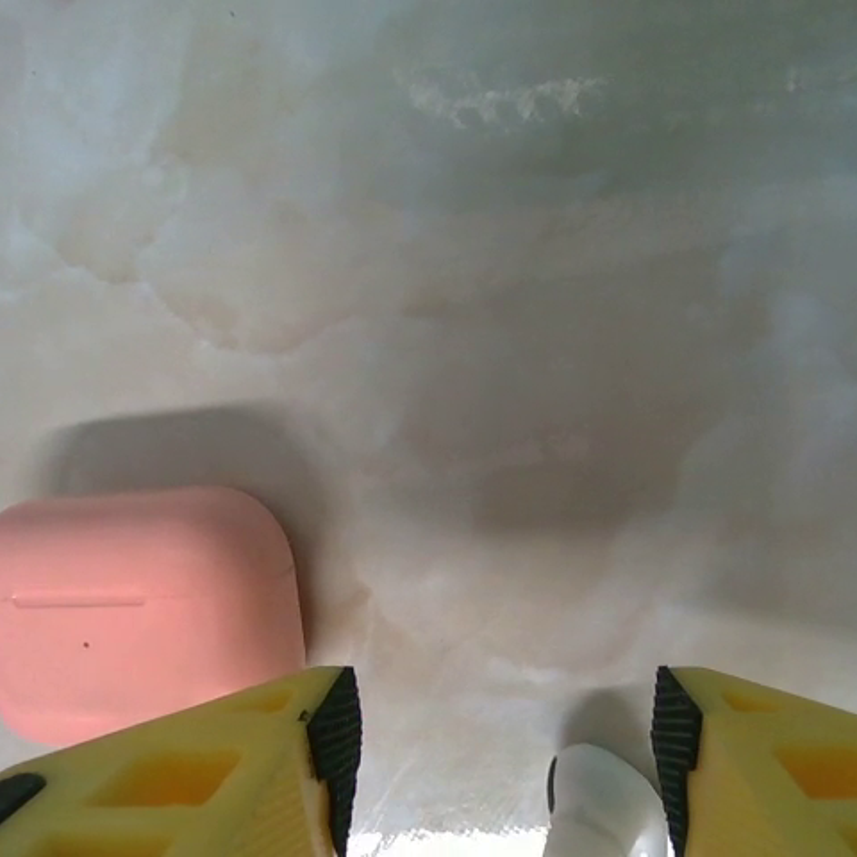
tool-frame planar end effector move to the coral-pink case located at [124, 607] = left: 6.0 cm, up: 0.1 cm
remaining stroke from the fingertips to the coral-pink case = 1.8 cm
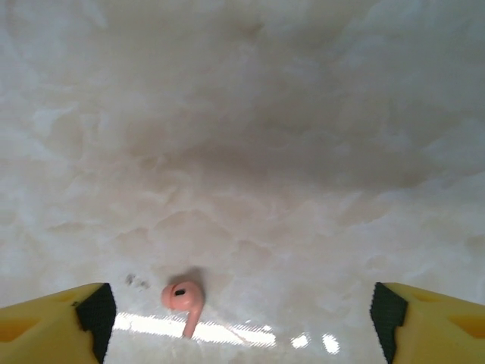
remaining stroke from the fingertips to the coral-pink earbud = 4.6 cm
